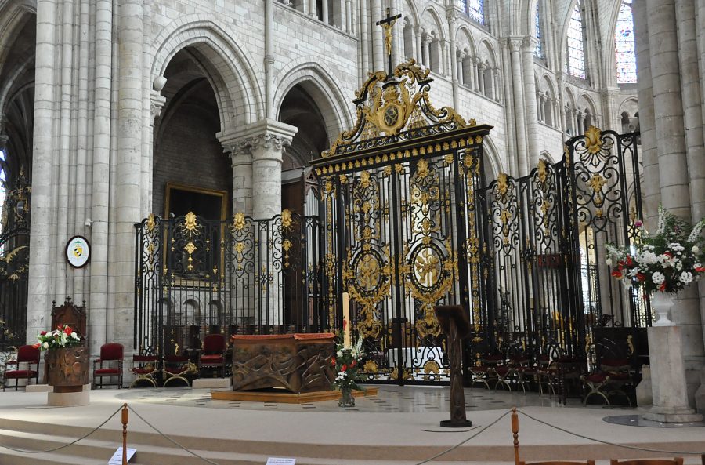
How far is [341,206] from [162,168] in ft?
39.5

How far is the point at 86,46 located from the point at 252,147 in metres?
4.93

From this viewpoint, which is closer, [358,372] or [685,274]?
[685,274]

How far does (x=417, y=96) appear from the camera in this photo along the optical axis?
1164 centimetres

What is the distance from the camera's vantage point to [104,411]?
934 cm

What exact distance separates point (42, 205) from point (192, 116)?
465 inches

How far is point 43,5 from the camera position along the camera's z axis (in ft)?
46.0

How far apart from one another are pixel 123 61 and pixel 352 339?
23.2 feet

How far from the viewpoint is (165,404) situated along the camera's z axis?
995cm

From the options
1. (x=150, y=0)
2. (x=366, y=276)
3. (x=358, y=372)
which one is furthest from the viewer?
(x=150, y=0)

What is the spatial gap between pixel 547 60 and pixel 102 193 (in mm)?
23273

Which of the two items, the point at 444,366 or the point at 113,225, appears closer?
the point at 444,366

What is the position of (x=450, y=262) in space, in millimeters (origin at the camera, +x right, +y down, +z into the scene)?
(1461, 442, 11078)

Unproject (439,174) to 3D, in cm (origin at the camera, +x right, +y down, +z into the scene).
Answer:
(134, -89, 1151)

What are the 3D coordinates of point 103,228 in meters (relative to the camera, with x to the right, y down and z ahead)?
(-4.55, -0.07, 13.60)

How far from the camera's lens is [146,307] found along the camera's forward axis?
13.7 meters

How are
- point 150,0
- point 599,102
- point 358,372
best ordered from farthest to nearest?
1. point 599,102
2. point 150,0
3. point 358,372

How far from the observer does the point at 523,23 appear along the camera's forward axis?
29281mm

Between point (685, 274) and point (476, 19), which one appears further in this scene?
point (476, 19)

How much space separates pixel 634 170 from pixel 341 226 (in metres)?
5.32

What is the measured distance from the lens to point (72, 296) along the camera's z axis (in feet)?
44.0

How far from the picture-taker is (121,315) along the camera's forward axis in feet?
44.4

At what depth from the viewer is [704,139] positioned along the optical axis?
771 cm
